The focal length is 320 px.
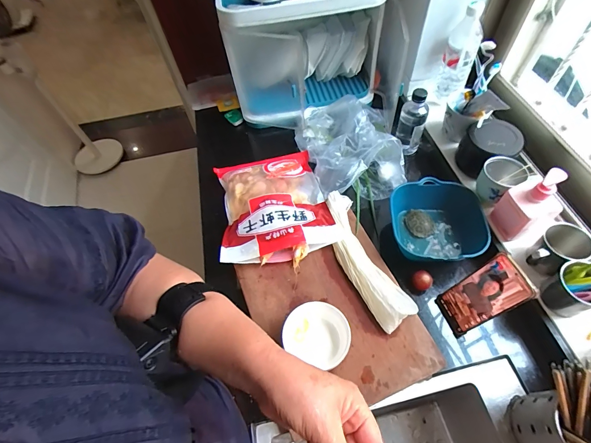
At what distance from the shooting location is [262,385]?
10.54 inches

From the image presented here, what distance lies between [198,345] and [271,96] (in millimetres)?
739

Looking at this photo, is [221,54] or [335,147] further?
[221,54]

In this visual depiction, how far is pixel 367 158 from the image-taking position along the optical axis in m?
0.720

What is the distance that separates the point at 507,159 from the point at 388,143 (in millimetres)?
235

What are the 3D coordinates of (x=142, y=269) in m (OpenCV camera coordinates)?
(-0.167, 0.053, 0.354)

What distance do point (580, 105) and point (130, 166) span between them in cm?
211.3

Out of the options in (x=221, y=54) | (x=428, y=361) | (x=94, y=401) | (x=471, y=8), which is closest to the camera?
(x=94, y=401)

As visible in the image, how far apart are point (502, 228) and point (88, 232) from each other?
25.94 inches

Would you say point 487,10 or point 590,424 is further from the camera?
point 487,10

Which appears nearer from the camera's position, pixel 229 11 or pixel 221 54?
pixel 229 11

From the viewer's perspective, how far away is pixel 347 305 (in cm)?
58.2

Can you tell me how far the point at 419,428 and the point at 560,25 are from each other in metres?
0.992

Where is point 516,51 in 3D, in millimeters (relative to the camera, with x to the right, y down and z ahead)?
(587, -450, 827)

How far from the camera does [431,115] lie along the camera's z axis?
0.831 metres

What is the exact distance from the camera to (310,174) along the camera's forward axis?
749 millimetres

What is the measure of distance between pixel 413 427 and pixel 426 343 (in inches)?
10.96

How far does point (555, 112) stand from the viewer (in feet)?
2.583

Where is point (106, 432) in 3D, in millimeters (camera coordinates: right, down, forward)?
(-123, 138, 209)

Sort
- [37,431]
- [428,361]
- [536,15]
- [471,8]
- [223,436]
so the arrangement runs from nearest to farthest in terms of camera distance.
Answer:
1. [37,431]
2. [223,436]
3. [428,361]
4. [471,8]
5. [536,15]

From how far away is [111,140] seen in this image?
197.1cm

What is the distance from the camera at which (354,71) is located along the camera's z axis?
2.870ft

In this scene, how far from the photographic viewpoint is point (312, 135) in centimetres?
88.0
